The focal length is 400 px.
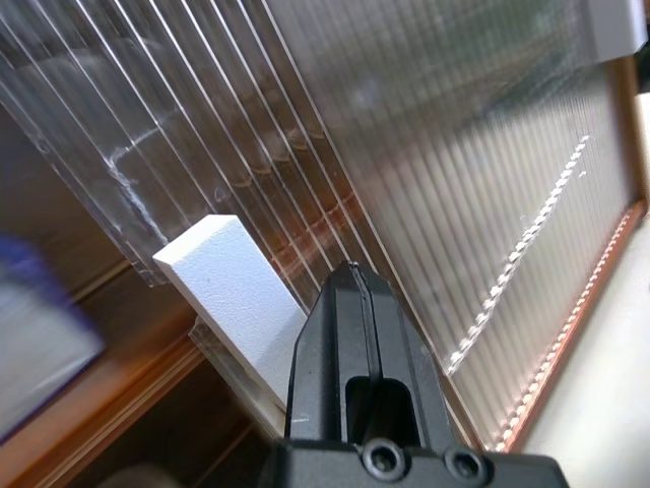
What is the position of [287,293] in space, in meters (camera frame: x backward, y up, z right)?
(-0.101, -0.012, -0.009)

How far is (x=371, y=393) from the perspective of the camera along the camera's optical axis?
7.0cm

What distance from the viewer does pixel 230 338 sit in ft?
0.288

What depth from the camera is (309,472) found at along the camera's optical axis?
49 mm

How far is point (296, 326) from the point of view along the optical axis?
101 millimetres

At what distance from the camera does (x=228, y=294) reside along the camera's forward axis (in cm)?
8.9

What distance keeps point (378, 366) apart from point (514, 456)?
0.080ft

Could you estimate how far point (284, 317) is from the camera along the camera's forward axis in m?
0.100

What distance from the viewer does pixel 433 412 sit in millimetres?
67

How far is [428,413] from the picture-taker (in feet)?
0.219

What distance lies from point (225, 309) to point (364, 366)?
0.114 feet

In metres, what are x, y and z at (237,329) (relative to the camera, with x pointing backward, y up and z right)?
(-0.089, -0.019, -0.019)

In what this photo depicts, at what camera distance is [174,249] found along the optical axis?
0.088 m

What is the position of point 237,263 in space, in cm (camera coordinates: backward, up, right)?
(-9.2, -0.4, -2.0)
